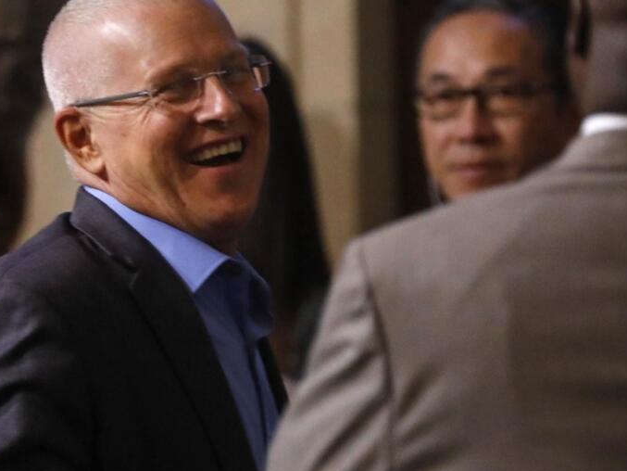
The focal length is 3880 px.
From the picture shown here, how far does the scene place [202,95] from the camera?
5.79 meters

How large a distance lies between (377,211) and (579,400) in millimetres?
8558

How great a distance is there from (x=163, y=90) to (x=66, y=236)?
474 mm

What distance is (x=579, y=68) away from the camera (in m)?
3.93

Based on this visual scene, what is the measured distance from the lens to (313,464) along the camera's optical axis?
3639 mm

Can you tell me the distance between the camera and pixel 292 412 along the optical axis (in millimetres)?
3770

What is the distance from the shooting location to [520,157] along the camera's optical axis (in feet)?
27.4

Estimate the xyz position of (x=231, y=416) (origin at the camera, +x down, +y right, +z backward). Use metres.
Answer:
(0.24, -0.11, -5.15)

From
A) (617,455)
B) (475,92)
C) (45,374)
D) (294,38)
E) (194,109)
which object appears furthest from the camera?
(294,38)

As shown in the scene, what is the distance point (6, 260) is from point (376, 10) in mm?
7007

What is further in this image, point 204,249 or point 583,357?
point 204,249

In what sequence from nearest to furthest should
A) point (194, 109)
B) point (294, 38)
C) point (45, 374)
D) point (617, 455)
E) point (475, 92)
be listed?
point (617, 455), point (45, 374), point (194, 109), point (475, 92), point (294, 38)

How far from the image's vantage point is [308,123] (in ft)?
39.1

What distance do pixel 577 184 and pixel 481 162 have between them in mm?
4617

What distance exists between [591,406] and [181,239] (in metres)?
2.13

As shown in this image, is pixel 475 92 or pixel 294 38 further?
pixel 294 38

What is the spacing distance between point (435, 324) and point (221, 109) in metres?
2.15

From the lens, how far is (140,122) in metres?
5.76

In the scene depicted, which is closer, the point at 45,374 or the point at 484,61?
the point at 45,374

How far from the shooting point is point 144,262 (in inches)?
209

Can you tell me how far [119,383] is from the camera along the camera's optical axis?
4.95 meters

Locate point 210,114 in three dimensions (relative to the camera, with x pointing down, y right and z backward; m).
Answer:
(-0.18, -0.15, -5.75)

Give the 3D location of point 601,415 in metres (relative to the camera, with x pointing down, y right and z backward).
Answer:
(0.16, 0.26, -3.51)
